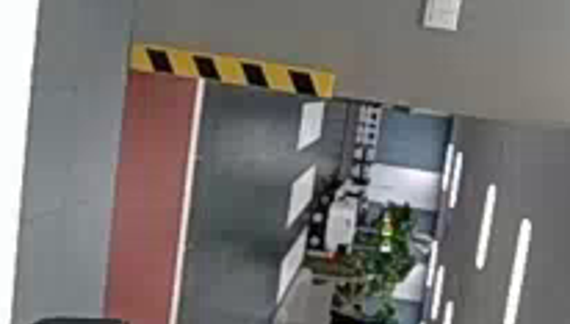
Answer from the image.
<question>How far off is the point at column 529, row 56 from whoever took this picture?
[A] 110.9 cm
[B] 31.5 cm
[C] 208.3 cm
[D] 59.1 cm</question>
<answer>C</answer>
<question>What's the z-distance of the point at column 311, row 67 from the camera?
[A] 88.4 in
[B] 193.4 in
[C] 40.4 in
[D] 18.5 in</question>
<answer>A</answer>
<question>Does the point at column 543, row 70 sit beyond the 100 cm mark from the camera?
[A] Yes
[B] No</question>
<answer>A</answer>
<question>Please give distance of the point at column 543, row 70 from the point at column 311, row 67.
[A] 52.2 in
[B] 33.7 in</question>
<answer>B</answer>
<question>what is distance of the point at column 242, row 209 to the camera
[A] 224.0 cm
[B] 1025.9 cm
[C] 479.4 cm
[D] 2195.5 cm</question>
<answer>C</answer>
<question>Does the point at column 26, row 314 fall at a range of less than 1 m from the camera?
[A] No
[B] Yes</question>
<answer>A</answer>
